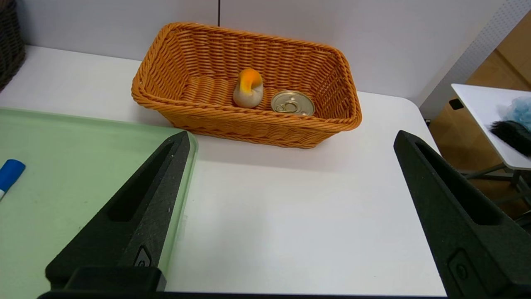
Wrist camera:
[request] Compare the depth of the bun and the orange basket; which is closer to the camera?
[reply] The orange basket.
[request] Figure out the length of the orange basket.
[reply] ~11.7 inches.
